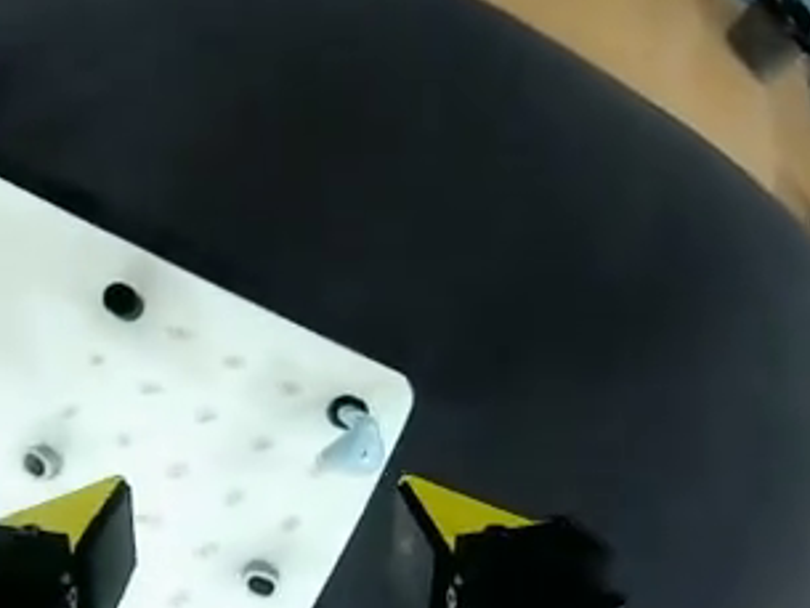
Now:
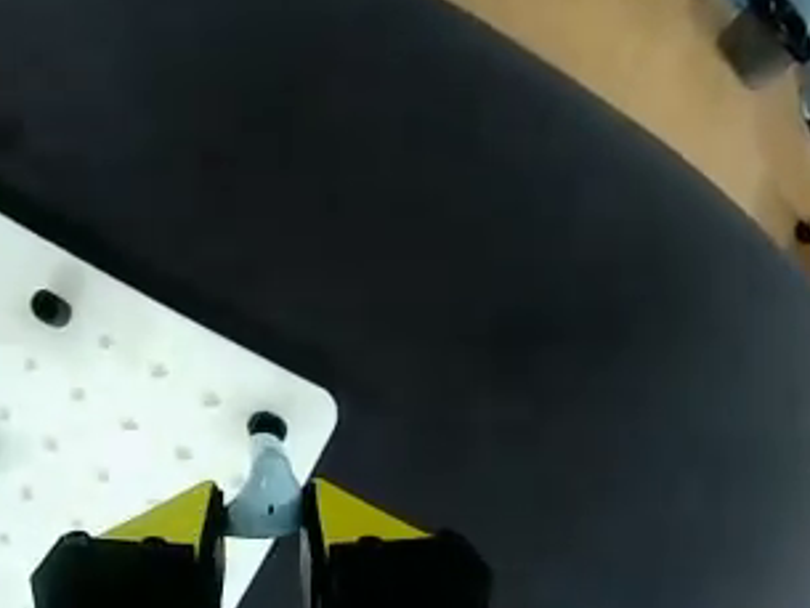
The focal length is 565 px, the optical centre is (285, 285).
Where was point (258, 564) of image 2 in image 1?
[340, 552]
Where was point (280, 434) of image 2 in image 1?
[363, 419]
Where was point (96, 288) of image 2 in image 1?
[168, 280]
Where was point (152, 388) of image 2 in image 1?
[228, 379]
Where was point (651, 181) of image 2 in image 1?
[686, 167]
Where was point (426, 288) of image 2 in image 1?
[487, 273]
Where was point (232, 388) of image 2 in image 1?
[310, 376]
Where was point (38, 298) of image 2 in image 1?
[110, 292]
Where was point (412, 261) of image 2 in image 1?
[473, 247]
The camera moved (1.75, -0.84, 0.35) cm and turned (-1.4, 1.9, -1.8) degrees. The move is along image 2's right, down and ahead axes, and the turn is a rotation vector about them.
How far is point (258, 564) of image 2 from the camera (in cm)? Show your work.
Match in image 1: (340, 552)
Lens distortion: too large to triangulate
Depth ≈ 17.3 cm
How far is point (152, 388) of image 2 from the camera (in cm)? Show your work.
Match in image 1: (228, 379)
Lens distortion: small
Corrected for the turn = (228, 379) rotated by (1.4, -1.9, 1.8) degrees = (207, 363)
Disparity in x = 207 - 152 = 55 px
Pixels from centre = 207 - 285 = -78 px
Depth = (focal length × move right - pixels from centre × move ahead) / disparity = (565 × 1.75 - (-78) × 0.35) / 55 = (988.75 - (-27.3)) / 55 = 1016.05 / 55 = 18.5 cm
